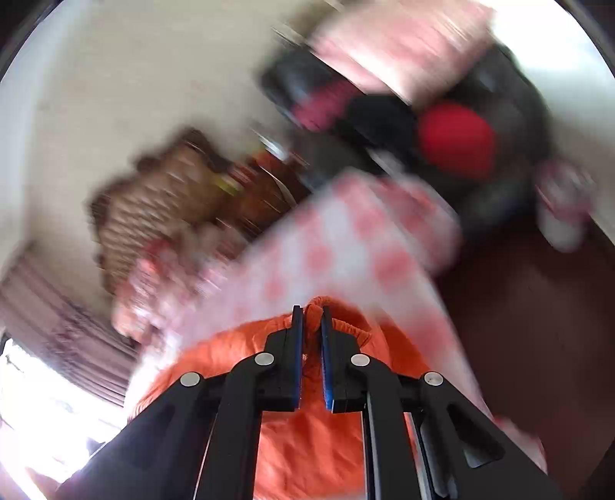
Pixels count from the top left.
The spot at pixel x=482, y=142 and the spot at pixel x=165, y=277: which is further from the camera?
the spot at pixel x=165, y=277
If I drew a straight line from the spot at pixel x=216, y=156 to the spot at pixel x=165, y=277, how long would it be?
32.2 inches
Tell me the distance between the camera and the spot at pixel x=152, y=128.
45.9 inches
In the actual world, the spot at pixel x=152, y=128 is how far from the spot at pixel x=503, y=234?
79.7 inches
Tell me the distance between the spot at pixel x=486, y=344 and the spot at pixel x=482, y=142.
24.3 inches
Which has more distance from the camera: the spot at pixel x=503, y=234 or the spot at pixel x=423, y=354?
the spot at pixel x=503, y=234
The spot at pixel x=486, y=344 or the spot at pixel x=216, y=156, which one's closer?
the spot at pixel x=486, y=344
